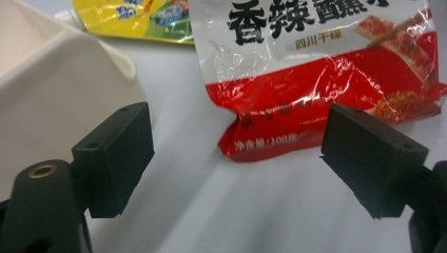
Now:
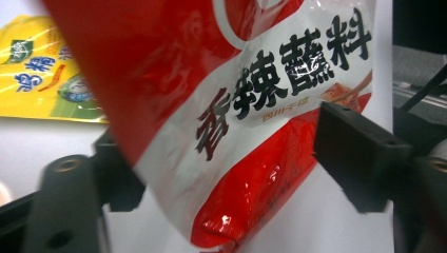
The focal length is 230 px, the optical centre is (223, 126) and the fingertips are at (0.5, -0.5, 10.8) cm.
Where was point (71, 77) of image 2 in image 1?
[158, 8]
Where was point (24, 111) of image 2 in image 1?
[125, 32]
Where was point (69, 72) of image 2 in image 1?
[156, 5]
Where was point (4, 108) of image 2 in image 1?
[111, 29]
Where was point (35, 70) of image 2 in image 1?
[130, 3]
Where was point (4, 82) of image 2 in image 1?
[109, 12]
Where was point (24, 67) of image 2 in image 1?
[123, 2]
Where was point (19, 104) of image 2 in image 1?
[121, 28]
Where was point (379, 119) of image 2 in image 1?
out of view
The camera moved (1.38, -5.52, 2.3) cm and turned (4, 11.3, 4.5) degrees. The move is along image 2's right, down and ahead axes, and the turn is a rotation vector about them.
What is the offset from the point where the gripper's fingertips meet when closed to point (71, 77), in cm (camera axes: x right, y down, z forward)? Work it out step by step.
In image 1: (158, 8)
Lens distortion: small
Corrected for the turn = (158, 8) rotated by (-4, -11.3, -4.5) degrees = (99, 26)
Shift in y = 26 - 77 = -51 px
Pixels from centre = 26 - 126 = -100 px
Depth = (focal length * move down - pixels from centre * move ahead) / shift = (230 * (-5.52) - (-100) * 2.3) / (-51) = (-1269.6 - (-230)) / (-51) = -1039.6 / (-51) = 20.4 cm
Right of the camera ≈ -13.7 cm
Down from the camera ≈ -4.4 cm
Offset = (right, down, depth) - fingertips = (-13.7, -4.4, 20.4) - (0.5, -0.5, 10.8) = (-14.2, -3.9, 9.6) cm
Between the fingers? no
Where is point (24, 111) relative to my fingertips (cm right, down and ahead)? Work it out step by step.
In image 1: (125, 32)
Lens distortion: small
Corrected for the turn = (125, 32) rotated by (-4, -11.3, -4.5) degrees = (62, 51)
Shift in y = 51 - 111 = -60 px
Pixels from centre = 51 - 126 = -75 px
Depth = (focal length * move down - pixels from centre * move ahead) / shift = (230 * (-5.52) - (-75) * 2.3) / (-60) = (-1269.6 - (-172.5)) / (-60) = -1097.1 / (-60) = 18.3 cm
Right of the camera ≈ -16.0 cm
Down from the camera ≈ -1.3 cm
Offset = (right, down, depth) - fingertips = (-16.0, -1.3, 18.3) - (0.5, -0.5, 10.8) = (-16.5, -0.8, 7.5) cm
Between the fingers? no
